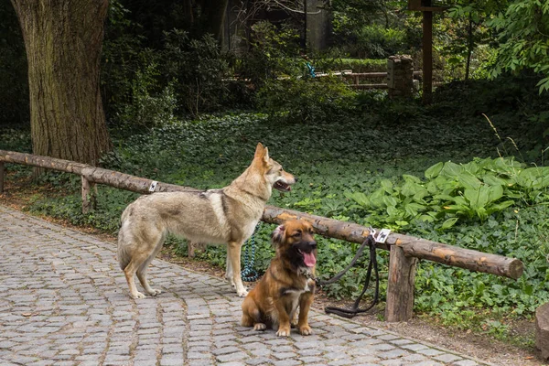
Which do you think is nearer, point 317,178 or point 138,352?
point 138,352

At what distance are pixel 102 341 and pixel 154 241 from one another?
5.60ft

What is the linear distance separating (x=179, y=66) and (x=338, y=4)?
257 inches

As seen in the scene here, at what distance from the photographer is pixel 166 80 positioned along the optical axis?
2552 cm

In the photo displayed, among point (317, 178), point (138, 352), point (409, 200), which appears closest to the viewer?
point (138, 352)

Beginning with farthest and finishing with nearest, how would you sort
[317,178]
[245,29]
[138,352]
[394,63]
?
[245,29]
[394,63]
[317,178]
[138,352]

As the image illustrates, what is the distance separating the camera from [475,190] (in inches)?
370

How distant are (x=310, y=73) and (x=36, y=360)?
60.2ft

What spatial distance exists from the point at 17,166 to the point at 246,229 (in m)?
11.1

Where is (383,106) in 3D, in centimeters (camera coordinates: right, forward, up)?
(320, 2170, 223)

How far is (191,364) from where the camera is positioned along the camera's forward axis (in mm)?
5883

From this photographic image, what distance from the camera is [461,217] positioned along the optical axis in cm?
920

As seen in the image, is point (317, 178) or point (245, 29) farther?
point (245, 29)

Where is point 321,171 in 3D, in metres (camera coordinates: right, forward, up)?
(0.89, 13.99, 0.22)

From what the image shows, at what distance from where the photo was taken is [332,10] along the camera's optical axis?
28.7 metres

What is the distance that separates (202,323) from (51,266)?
11.1 ft

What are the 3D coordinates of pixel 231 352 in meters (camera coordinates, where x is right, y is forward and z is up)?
(-0.35, 6.14, -1.40)

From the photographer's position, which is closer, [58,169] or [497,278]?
[497,278]

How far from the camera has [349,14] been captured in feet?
93.3

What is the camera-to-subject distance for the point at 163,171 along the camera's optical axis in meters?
15.5

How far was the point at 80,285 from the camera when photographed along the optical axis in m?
8.61

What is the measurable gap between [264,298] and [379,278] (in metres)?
1.67

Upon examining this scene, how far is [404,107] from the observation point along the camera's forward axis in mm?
20375
